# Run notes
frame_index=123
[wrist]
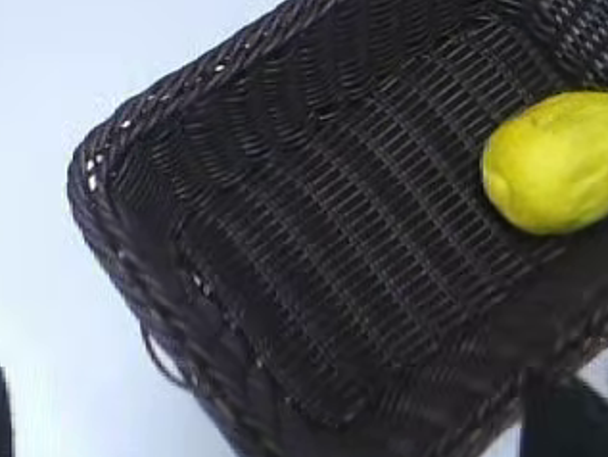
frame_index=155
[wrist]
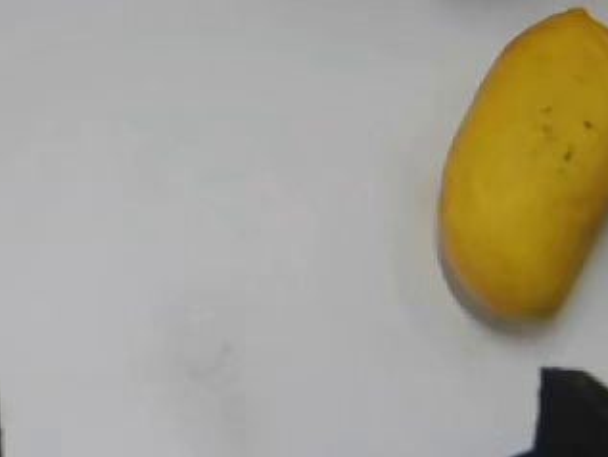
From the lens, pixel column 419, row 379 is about 33.6 centimetres away.
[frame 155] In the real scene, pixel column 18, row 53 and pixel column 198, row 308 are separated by 13.5 centimetres, point to point.
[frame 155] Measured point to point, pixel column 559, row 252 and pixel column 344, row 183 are 8.7 centimetres apart.
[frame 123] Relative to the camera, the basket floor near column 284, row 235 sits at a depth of 49.2 centimetres.
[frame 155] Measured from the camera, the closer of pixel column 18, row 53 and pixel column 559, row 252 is pixel column 559, row 252.
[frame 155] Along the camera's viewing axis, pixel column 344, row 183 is 36.4 centimetres out.
